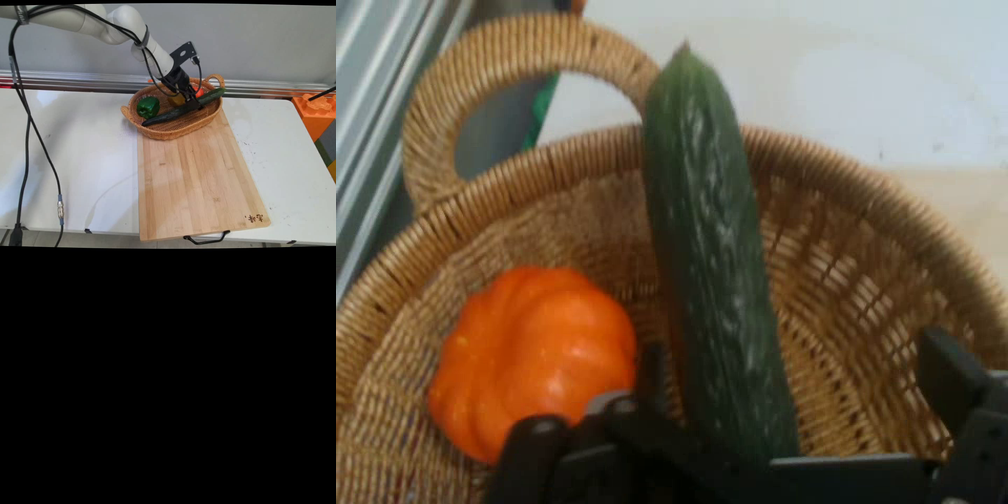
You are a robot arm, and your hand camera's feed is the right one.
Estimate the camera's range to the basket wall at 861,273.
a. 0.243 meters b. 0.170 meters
a.
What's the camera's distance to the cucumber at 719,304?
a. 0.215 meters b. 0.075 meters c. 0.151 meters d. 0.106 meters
c.
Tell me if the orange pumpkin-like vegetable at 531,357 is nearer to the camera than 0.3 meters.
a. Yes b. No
a.
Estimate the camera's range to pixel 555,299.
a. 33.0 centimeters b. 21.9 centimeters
b.
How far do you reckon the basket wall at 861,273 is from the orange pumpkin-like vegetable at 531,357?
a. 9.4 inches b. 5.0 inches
b.
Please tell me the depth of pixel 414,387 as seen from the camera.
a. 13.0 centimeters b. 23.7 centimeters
b.
